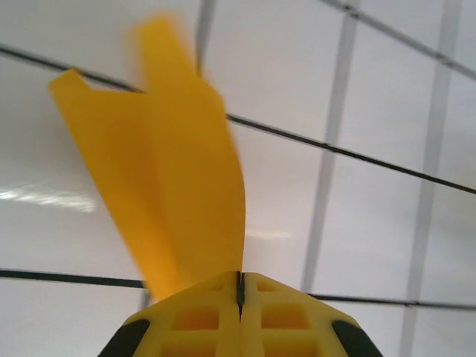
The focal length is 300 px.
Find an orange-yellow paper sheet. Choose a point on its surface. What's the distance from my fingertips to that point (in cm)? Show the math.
Where the fingertips would meet: pixel (241, 287), depth ≈ 9.4 cm
Orange-yellow paper sheet: pixel (158, 150), depth ≈ 15.8 cm
Forward = object depth - fingertip depth = 15.8 - 9.4 = 6.4 cm
Right of the fingertips ≈ -4.4 cm
Down from the fingertips ≈ -5.0 cm
Distance = sqrt(forward^2 + right^2 + down^2) = sqrt(6.4^2 + (-4.4)^2 + (-5.0)^2) = 9.2 cm
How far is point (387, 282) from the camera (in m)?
0.220
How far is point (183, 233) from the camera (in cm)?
16.4
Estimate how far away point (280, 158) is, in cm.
18.7
